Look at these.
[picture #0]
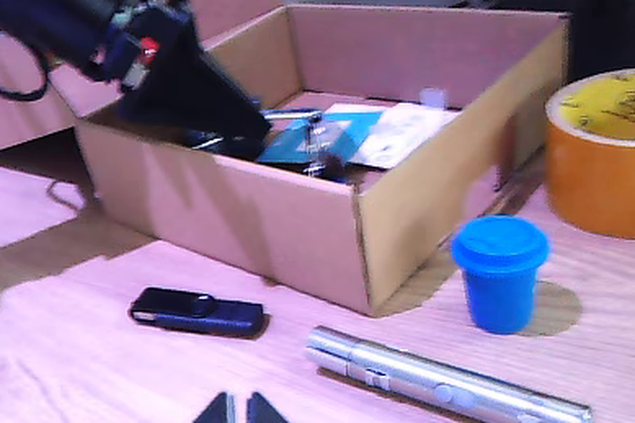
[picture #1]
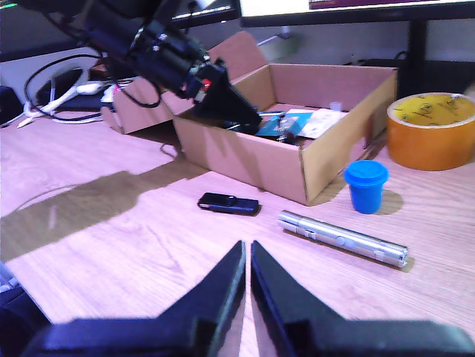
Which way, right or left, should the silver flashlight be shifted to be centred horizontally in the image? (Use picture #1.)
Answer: left
